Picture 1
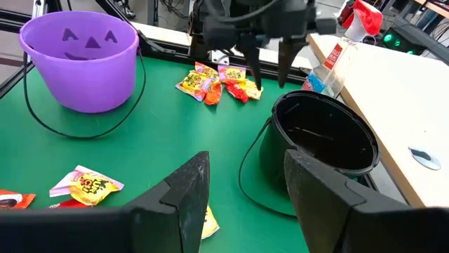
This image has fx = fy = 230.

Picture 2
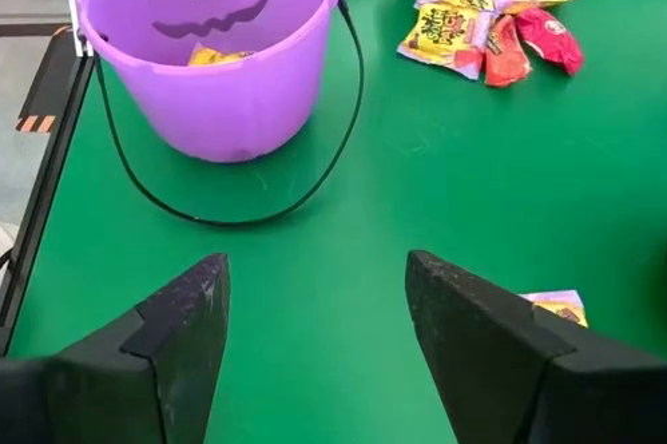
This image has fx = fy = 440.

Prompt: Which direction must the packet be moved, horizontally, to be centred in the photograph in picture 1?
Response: right

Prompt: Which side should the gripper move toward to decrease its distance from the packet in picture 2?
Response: right

